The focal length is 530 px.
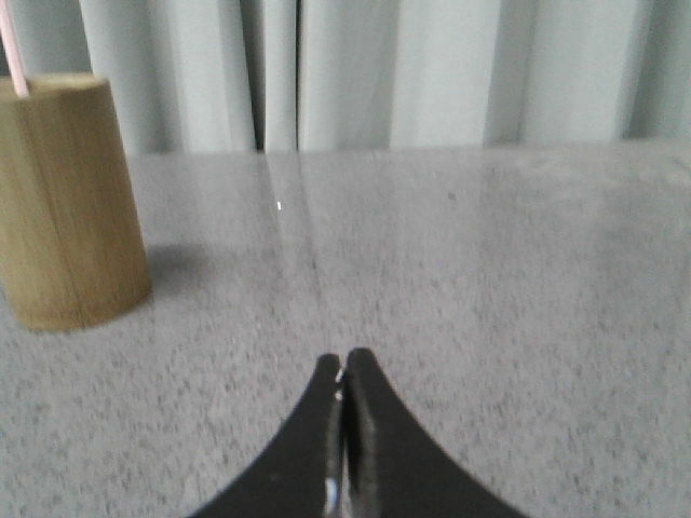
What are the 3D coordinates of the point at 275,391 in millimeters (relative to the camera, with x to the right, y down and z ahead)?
(-32, 69, 254)

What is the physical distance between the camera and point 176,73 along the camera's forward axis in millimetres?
656

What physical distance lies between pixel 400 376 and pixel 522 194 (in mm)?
300

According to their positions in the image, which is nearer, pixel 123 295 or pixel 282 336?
pixel 282 336

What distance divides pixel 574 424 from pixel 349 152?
19.13 inches

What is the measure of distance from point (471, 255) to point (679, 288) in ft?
0.423

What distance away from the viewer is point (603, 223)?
43.3 cm

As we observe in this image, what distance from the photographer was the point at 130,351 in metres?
0.285

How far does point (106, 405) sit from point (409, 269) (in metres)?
0.204

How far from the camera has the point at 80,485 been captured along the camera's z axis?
0.206 metres

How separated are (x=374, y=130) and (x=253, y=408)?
513mm

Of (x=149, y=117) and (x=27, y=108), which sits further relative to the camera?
(x=149, y=117)

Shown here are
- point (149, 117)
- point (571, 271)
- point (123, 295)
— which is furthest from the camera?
point (149, 117)

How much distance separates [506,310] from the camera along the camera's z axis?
31.4 centimetres

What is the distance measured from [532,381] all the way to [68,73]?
65.3 centimetres

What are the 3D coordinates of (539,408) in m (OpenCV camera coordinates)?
(0.088, 0.072, 0.238)

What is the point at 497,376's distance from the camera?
10.21 inches

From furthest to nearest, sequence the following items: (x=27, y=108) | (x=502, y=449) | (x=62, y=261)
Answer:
(x=62, y=261), (x=27, y=108), (x=502, y=449)

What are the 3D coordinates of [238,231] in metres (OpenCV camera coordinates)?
(-0.086, -0.013, 0.439)

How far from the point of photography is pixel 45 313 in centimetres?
29.9

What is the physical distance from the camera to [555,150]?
0.645 metres

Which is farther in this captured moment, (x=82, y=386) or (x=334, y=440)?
(x=82, y=386)

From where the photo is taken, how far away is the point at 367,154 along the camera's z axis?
651 millimetres
